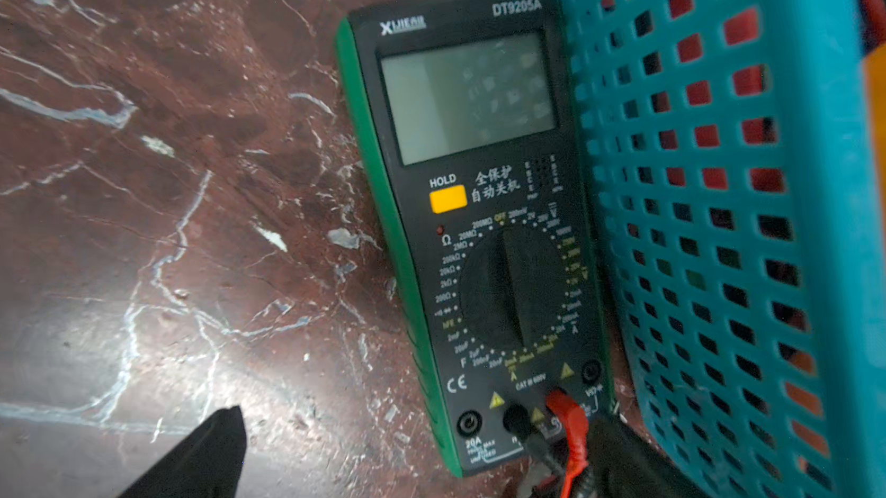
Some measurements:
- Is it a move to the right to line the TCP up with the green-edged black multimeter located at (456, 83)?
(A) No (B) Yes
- (B) Yes
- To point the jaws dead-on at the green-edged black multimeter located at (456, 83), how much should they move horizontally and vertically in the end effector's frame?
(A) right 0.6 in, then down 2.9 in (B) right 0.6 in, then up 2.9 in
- (B) right 0.6 in, then up 2.9 in
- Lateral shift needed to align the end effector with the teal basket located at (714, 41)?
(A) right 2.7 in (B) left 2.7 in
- (A) right 2.7 in
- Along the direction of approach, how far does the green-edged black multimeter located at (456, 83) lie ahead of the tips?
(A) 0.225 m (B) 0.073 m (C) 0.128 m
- (B) 0.073 m
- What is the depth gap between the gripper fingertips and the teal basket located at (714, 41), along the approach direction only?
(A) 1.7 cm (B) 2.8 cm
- (B) 2.8 cm
